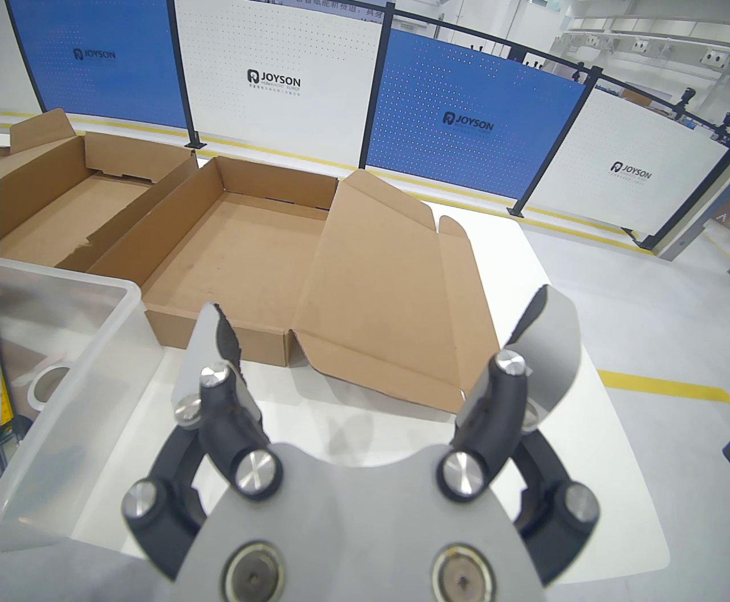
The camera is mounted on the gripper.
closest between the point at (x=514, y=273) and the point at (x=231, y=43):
The point at (x=514, y=273).
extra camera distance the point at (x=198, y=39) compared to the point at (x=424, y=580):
1.75 m.
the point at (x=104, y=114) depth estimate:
2.21 m.
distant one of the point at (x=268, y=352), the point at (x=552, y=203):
The point at (x=552, y=203).
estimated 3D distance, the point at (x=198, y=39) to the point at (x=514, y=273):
2.62 m.
